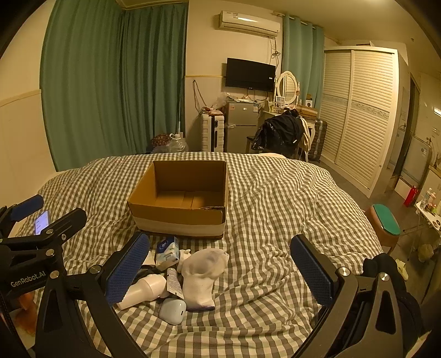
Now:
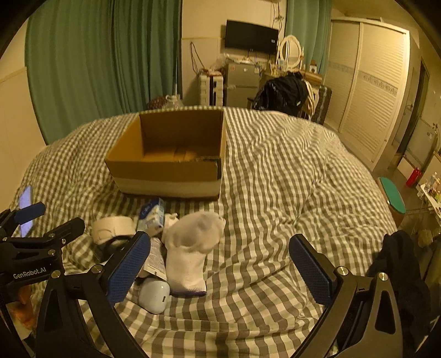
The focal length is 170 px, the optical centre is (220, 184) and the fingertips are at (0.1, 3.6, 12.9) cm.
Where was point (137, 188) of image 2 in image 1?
[154, 227]
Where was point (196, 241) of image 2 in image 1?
[207, 270]
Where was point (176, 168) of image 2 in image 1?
[188, 214]
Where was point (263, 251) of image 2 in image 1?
[258, 277]
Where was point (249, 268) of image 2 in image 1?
[247, 290]
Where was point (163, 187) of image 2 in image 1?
[177, 227]
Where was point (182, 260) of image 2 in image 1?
[196, 284]
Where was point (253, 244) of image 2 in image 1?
[250, 273]
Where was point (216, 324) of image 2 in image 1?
[223, 328]
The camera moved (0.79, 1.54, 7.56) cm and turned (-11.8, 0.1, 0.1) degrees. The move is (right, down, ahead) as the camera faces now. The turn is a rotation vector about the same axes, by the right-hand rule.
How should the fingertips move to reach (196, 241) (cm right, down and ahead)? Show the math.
Match in image 1: (207, 270)
Lens distortion: small
Corrected for the turn = (207, 270) rotated by (11.8, -0.1, -0.1) degrees = (208, 230)
Parallax in x = 208 - 196 = 12 px
Pixels from centre = 208 - 220 = -12 px
Depth = (focal length * move right - pixels from centre * move ahead) / parallax = (170 * 0.79 - (-12) * 7.56) / 12 = (134.3 - (-90.72)) / 12 = 225.02 / 12 = 18.8 cm
Right of the camera: about -2.7 cm
Down from the camera: about 6.6 cm
From the fingertips = (right, down, depth) - fingertips = (-2.7, 6.6, 18.8) - (0.1, 3.6, 12.9) = (-2.8, 3.0, 5.9) cm
If I closed now, would that point be between the fingertips? no
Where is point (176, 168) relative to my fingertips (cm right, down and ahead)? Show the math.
Match in image 1: (188, 214)
Lens distortion: too large to triangulate
Estimated depth: about 26.0 cm
Right of the camera: about -6.9 cm
Down from the camera: about -2.4 cm
From the fingertips = (right, down, depth) - fingertips = (-6.9, -2.4, 26.0) - (0.1, 3.6, 12.9) = (-7.0, -6.0, 13.1) cm
If I closed now, would that point be between the fingertips? no
